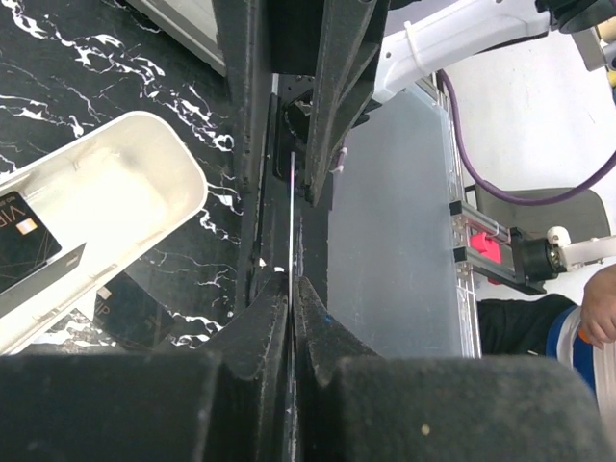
How far is the point at (318, 118) away from the point at (413, 55)? (in centimetres) Answer in JSON.
=> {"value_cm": 37.4}
How far is the point at (155, 295) away from the point at (410, 173)? (in centimetres) Answer in JSON.
=> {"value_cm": 58.6}
How far is the point at (500, 261) away from the point at (542, 140)? (in centimetres) Answer in JSON.
=> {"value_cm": 159.6}
Is the point at (410, 173) or is the point at (23, 263) the farther one from the camera? Answer in JSON.
=> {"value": "point at (410, 173)"}
